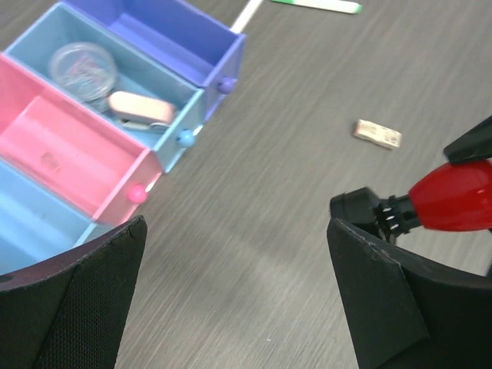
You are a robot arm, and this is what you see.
Operator: What would the camera-frame (x right, y down, z forward) coordinates of the beige eraser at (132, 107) be, in centimetres, if you shifted the origin to the gripper's fingertips?
Robot: (-11.1, -9.7, 15.2)
